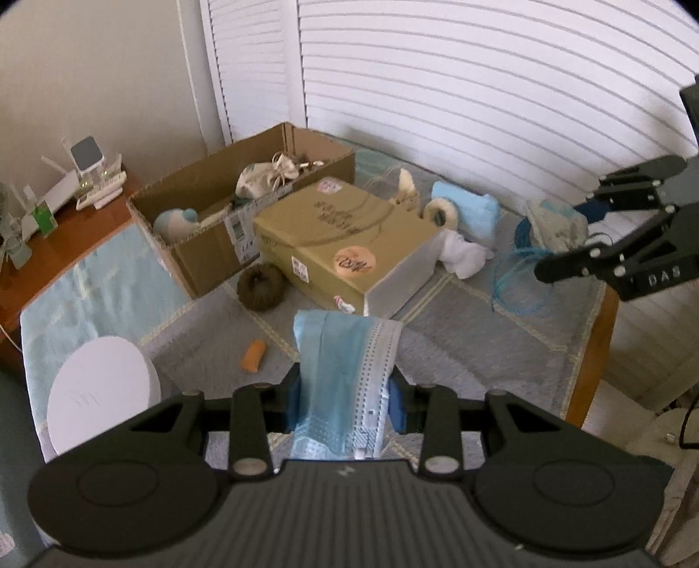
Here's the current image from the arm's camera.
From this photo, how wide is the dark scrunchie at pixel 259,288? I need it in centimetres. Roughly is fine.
5 cm
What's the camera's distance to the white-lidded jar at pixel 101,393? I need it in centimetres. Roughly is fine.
15 cm
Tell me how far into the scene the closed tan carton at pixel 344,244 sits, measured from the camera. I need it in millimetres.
240 mm
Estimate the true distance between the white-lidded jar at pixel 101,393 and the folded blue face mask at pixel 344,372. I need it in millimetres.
159 mm
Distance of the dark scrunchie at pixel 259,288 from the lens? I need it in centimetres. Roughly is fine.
28 cm
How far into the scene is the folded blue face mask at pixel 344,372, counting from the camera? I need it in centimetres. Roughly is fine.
13 cm
